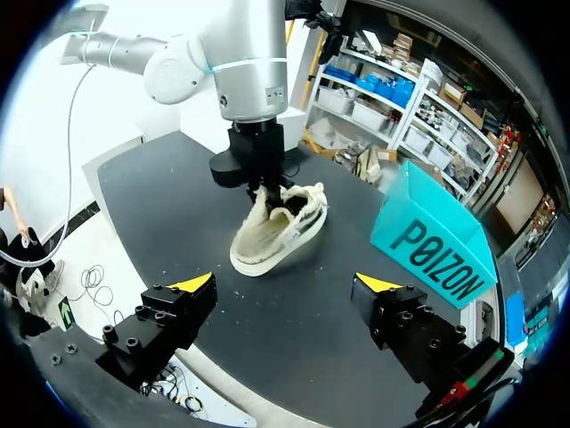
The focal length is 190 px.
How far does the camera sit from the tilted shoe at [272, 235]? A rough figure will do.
0.33 metres
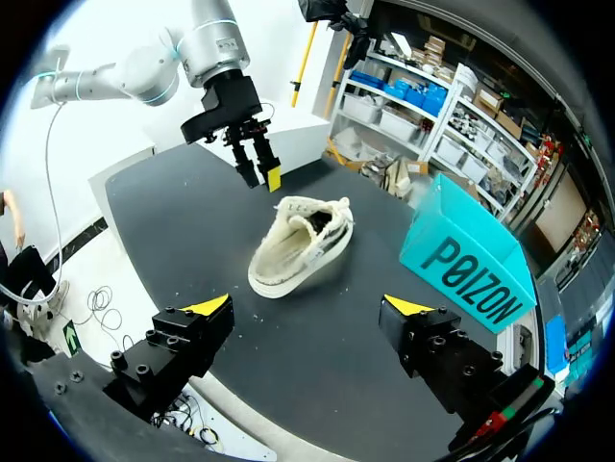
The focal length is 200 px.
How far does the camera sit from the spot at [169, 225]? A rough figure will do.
0.35 metres
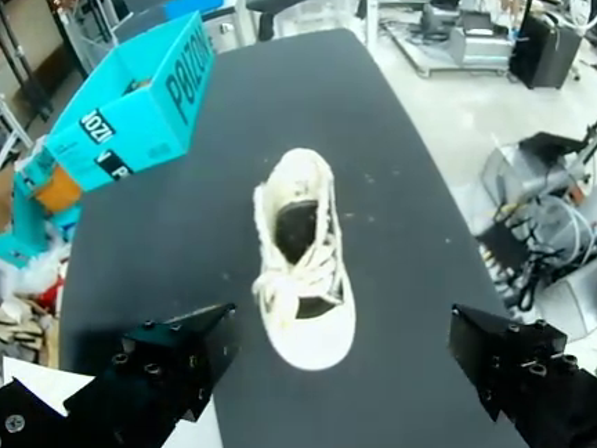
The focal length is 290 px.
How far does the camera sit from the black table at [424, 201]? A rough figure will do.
0.37 metres
